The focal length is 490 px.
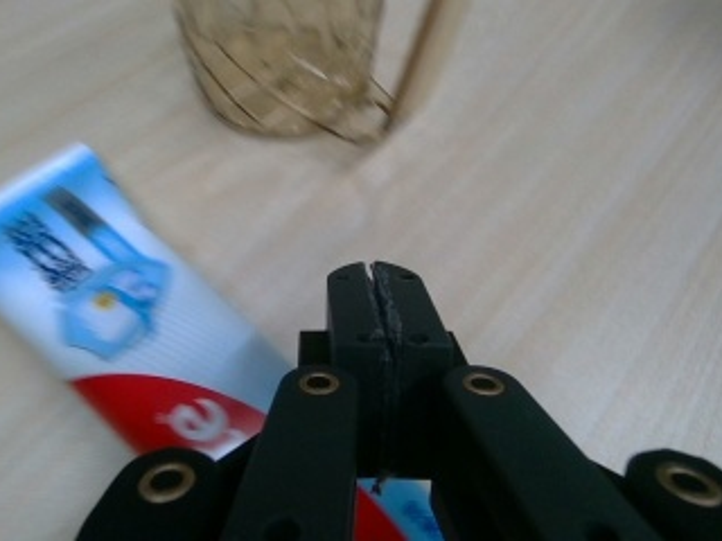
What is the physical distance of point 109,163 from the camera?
0.175m

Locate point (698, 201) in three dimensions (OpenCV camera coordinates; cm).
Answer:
(12.7, -2.6, 19.3)

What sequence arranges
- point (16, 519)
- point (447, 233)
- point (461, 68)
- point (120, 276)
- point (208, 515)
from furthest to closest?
point (461, 68) > point (447, 233) > point (120, 276) > point (16, 519) > point (208, 515)

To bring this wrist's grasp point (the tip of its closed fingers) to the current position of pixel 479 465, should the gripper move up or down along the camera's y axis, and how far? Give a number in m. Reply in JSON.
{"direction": "down", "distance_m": 0.016}

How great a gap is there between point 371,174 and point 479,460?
0.451 feet

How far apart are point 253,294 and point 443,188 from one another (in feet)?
0.264

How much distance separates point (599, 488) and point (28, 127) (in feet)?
0.701

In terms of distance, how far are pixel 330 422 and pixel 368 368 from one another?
1.7 centimetres

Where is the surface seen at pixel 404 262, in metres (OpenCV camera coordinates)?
(0.015, -0.003, 0.168)

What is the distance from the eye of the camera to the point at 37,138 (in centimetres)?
17.7

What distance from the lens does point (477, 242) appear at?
17.5cm

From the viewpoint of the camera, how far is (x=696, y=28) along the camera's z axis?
0.810ft

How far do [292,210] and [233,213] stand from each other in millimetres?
21

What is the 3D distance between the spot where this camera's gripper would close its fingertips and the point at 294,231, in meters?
0.064

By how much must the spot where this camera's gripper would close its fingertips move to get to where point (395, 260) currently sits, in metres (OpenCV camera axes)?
(0.010, -0.011, 0.054)

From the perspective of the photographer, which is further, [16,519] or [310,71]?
[310,71]

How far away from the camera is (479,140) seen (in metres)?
0.197

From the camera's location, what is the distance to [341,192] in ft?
0.587

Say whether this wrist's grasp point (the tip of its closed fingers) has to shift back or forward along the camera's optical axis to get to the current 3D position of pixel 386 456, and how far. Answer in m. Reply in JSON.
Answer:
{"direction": "back", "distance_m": 0.035}

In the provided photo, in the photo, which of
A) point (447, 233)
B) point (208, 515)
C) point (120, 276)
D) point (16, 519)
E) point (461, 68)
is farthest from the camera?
point (461, 68)

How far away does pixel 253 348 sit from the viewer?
147 mm

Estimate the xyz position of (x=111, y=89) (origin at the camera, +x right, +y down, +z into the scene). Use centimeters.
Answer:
(-10.2, -7.4, 19.2)

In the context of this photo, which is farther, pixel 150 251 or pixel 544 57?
pixel 544 57

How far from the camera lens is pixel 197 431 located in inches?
4.98

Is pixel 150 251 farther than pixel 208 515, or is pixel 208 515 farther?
pixel 150 251

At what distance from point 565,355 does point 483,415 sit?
10.4 centimetres

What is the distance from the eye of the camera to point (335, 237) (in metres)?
0.170
